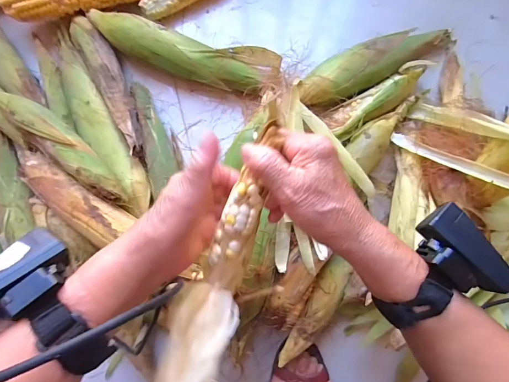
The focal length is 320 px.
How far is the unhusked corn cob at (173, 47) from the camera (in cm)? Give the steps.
Edges: (87, 16), (280, 66)
True size ≈ 27.2 cm
Size in the image = √((280 - 87)² + (66 - 16)²) = 199 px
Distance = focal length × true size / size in the image = 320 × 27.2 / 199 = 43.7 cm
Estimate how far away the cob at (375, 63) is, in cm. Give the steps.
Edges: (301, 102), (448, 29)
True size ≈ 22.8 cm
Size in the image = √((448 - 301)² + (102 - 29)²) = 164 px
Distance = focal length × true size / size in the image = 320 × 22.8 / 164 = 44.5 cm
